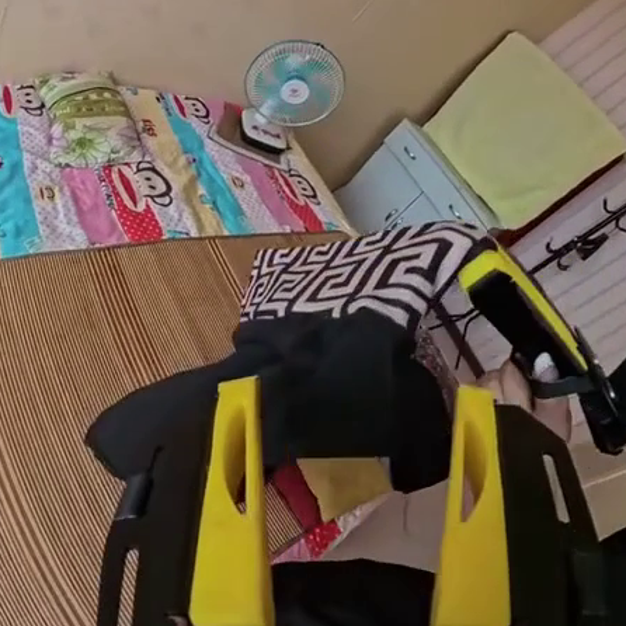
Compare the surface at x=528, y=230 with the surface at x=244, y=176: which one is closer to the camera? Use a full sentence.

Between the surface at x=528, y=230 and the surface at x=244, y=176, the lens is nearest to the surface at x=244, y=176.

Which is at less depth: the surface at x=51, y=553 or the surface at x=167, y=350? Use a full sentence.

For the surface at x=51, y=553 versus the surface at x=167, y=350, closer to the camera is the surface at x=51, y=553.

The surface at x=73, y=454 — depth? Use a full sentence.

The surface at x=73, y=454 lies at roughly 1.9 ft from the camera.

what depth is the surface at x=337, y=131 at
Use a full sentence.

The depth at the surface at x=337, y=131 is 7.5 ft.

